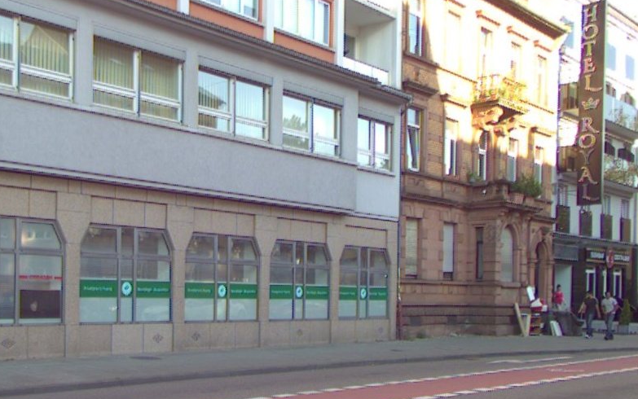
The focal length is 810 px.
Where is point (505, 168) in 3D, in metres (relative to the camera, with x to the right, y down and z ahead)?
(7.28, -1.11, 35.66)

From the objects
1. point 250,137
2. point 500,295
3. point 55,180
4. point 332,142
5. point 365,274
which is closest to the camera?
point 55,180

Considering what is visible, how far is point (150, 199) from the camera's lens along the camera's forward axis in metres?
19.7

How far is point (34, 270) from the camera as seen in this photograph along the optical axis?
16.9m

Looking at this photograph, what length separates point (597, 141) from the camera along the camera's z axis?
3903cm

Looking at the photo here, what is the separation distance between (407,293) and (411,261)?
1297 millimetres

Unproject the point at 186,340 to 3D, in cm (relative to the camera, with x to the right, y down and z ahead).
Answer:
(-336, 345, 2041)

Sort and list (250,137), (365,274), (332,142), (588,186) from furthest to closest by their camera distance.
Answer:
(588,186) → (365,274) → (332,142) → (250,137)

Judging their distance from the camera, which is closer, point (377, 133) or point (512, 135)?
point (377, 133)

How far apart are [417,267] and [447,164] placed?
12.9 feet

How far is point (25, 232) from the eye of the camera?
1681cm

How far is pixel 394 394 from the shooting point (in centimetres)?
1341

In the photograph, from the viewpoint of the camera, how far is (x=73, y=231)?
58.1ft

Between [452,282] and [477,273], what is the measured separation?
1.52m

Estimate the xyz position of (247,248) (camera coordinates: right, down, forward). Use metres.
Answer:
(-2.03, 1.34, 23.34)

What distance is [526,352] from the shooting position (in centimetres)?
2622

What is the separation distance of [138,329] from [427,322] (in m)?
13.5

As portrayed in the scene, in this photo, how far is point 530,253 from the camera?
113ft

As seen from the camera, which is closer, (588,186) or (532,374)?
(532,374)

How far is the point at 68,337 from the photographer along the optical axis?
17347 millimetres

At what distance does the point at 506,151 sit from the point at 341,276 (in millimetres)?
12563

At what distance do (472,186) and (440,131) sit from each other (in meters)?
2.94

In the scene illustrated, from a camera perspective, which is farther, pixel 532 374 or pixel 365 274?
pixel 365 274
